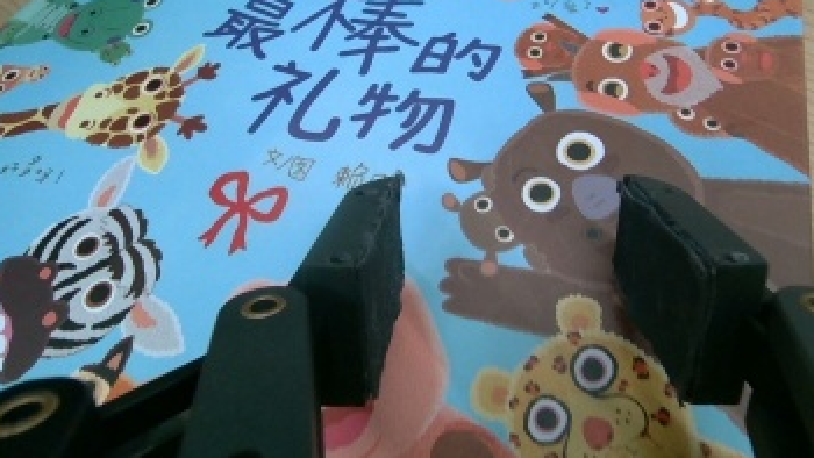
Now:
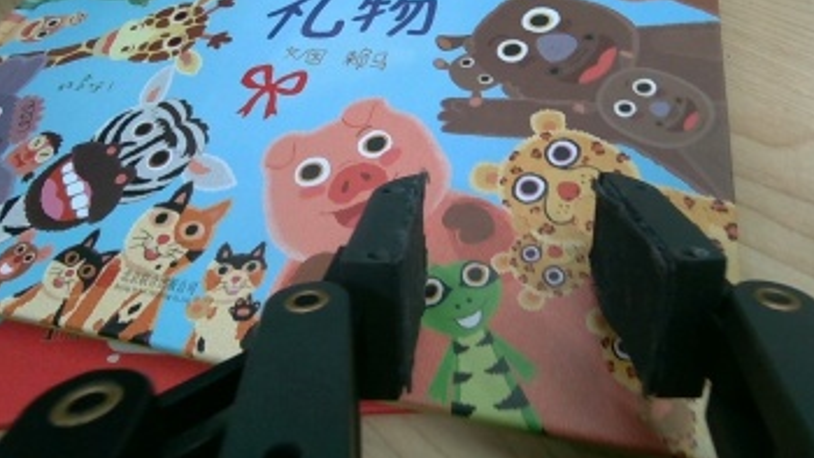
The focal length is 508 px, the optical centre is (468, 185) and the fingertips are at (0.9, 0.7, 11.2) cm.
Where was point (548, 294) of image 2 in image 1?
out of view
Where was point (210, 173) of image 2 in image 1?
[155, 327]
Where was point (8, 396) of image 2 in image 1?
out of view
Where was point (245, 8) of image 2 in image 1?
[228, 83]
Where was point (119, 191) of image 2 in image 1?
[45, 338]
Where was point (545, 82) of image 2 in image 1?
[579, 250]
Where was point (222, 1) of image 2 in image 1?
[202, 69]
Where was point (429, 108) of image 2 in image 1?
[429, 270]
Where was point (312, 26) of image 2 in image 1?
[302, 122]
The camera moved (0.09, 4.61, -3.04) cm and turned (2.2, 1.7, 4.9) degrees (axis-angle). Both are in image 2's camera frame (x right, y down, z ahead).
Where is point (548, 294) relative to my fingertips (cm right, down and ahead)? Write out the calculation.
Same point in image 1: out of view, so can't triangulate
Depth by eye: about 10.9 cm
Right of the camera = (x - centre x) * depth / focal length = (548 - 468) * 10.9 / 508 = 1.7 cm
Down from the camera = (y - centre y) * depth / focal length = (294 - 185) * 10.9 / 508 = 2.3 cm
Offset = (right, down, depth) - fingertips = (1.7, 2.3, 10.9) - (0.9, 0.7, 11.2) = (0.8, 1.6, -0.3) cm
If I closed now, would that point be between the fingertips? maybe
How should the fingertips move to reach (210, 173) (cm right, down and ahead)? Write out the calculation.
Same point in image 1: (155, 327)
Lens distortion: small
Corrected for the turn = (155, 327) rotated by (-2.2, -1.7, -4.9) degrees = (144, 379)
Parallax in y = 379 - 173 = 206 px
Pixels from centre = 379 - 185 = 194 px
Depth = (focal length * move down - pixels from centre * move ahead) / parallax = (508 * 4.61 - 194 * (-3.04)) / 206 = (2341.88 - (-589.76)) / 206 = 2931.64 / 206 = 14.2 cm
Right of the camera = (x - centre x) * depth / focal length = (210 - 468) * 14.2 / 508 = -7.2 cm
Down from the camera = (y - centre y) * depth / focal length = (173 - 185) * 14.2 / 508 = -0.3 cm
Offset = (right, down, depth) - fingertips = (-7.2, -0.3, 14.2) - (0.9, 0.7, 11.2) = (-8.1, -1.0, 3.0) cm
If I closed now, would that point be between the fingertips? no
